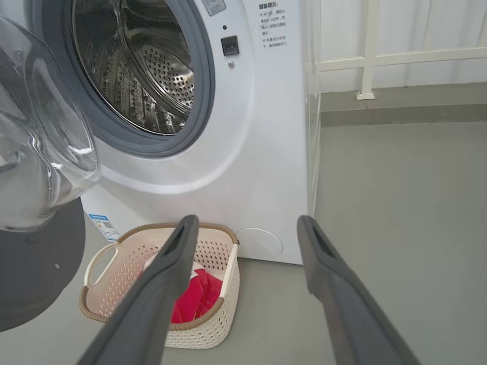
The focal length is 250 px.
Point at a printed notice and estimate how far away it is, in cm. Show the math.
Pixel: (268, 16)
Edge pixels: (260, 26), (286, 24)
Size in the image = sqrt((286 - 260)^2 + (26 - 24)^2) = 26 px
Actual size: about 3.1 cm
Distance from the camera = focal length * actual size / size in the image = 250 * 3.1 / 26 = 29.8 cm
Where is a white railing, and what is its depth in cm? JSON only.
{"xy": [484, 51], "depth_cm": 95.9}
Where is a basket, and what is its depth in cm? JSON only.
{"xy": [200, 333], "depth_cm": 43.5}
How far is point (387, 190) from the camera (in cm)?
76.8
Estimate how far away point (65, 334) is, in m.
0.59
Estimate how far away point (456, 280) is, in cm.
51.3
